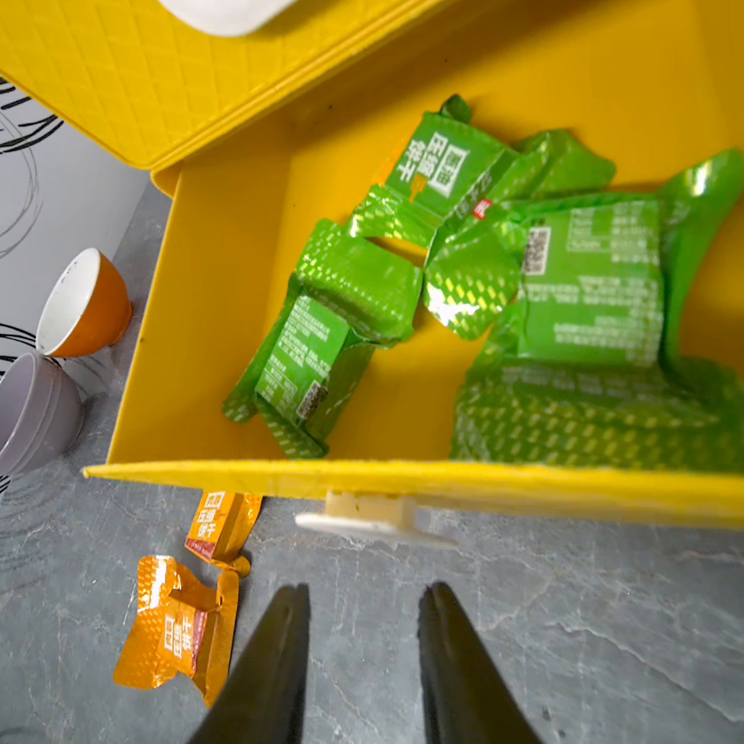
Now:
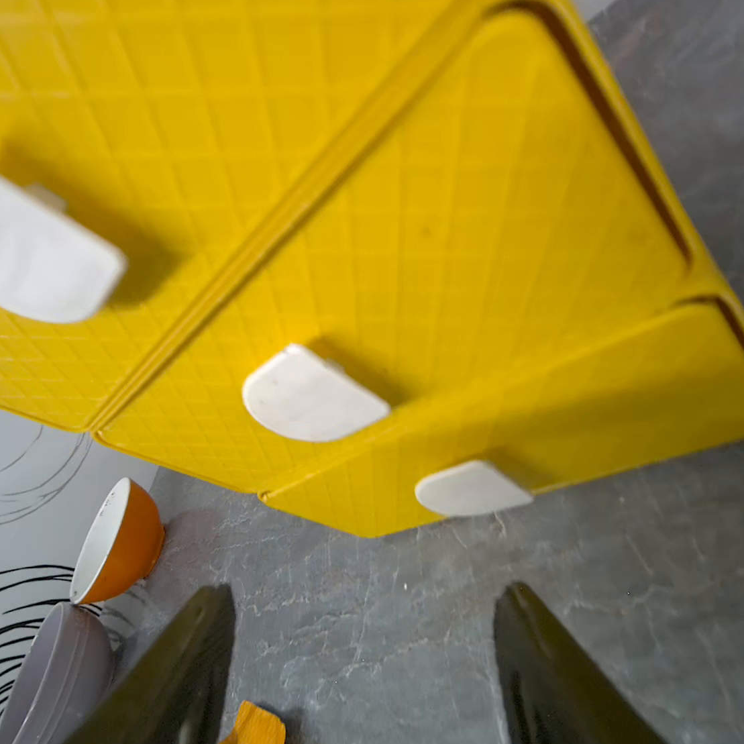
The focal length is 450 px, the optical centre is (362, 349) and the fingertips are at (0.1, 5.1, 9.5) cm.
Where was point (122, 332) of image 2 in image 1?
[243, 63]
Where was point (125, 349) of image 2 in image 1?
[235, 84]
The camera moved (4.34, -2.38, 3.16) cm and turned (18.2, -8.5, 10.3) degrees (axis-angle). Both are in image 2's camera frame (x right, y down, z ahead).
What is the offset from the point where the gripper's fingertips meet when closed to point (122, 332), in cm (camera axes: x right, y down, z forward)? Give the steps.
Same point in image 1: (243, 63)
Lens distortion: small
Without the rotation = (243, 63) rotated by (-18.2, 8.5, -10.3) degrees = (293, 255)
Parallax in x = 293 - 122 = 171 px
Pixels from centre = 293 - 362 = -69 px
Depth = (focal length · move right - pixels from centre · move ahead) / parallax = (450 · 4.34 - (-69) · 3.16) / 171 = (1953 - (-218.04)) / 171 = 2171.04 / 171 = 12.7 cm
Right of the camera = (x - centre x) · depth / focal length = (122 - 362) · 12.7 / 450 = -6.8 cm
Down from the camera = (y - centre y) · depth / focal length = (332 - 349) · 12.7 / 450 = -0.5 cm
From the fingertips = (right, down, depth) - fingertips = (-6.8, -0.5, 12.7) - (0.1, 5.1, 9.5) = (-6.9, -5.6, 3.2) cm
Between the fingers? no
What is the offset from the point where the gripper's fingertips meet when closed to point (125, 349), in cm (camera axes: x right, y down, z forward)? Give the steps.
Same point in image 1: (235, 84)
Lens distortion: small
Without the rotation = (235, 84) rotated by (-18.2, 8.5, -10.3) degrees = (288, 272)
Parallax in x = 288 - 125 = 163 px
Pixels from centre = 288 - 362 = -74 px
Depth = (focal length · move right - pixels from centre · move ahead) / parallax = (450 · 4.34 - (-74) · 3.16) / 163 = (1953 - (-233.84)) / 163 = 2186.84 / 163 = 13.4 cm
Right of the camera = (x - centre x) · depth / focal length = (125 - 362) · 13.4 / 450 = -7.1 cm
Down from the camera = (y - centre y) · depth / focal length = (349 - 349) · 13.4 / 450 = 0.0 cm
From the fingertips = (right, down, depth) - fingertips = (-7.1, 0.0, 13.4) - (0.1, 5.1, 9.5) = (-7.2, -5.1, 3.9) cm
Between the fingers? no
